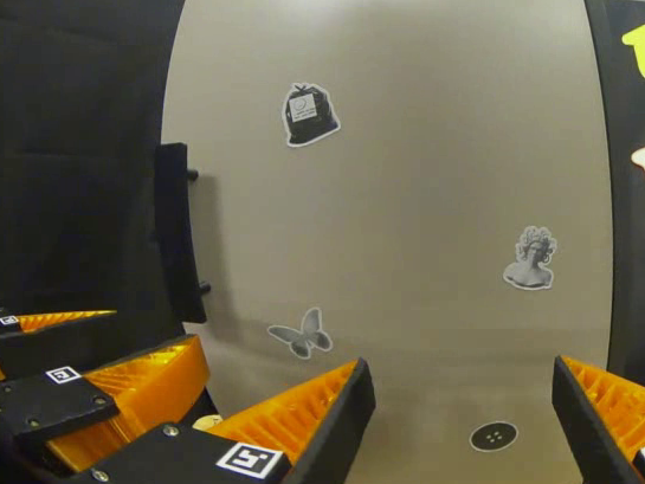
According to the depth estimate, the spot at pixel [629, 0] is 0.777 metres from the camera.
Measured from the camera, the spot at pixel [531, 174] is 0.233 metres away.
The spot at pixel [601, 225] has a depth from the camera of 0.224 metres.
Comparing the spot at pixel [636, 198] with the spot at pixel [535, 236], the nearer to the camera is the spot at pixel [535, 236].
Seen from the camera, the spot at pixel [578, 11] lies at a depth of 0.201 metres.
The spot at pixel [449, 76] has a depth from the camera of 0.235 metres.
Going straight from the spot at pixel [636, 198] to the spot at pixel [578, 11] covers 0.824 metres.
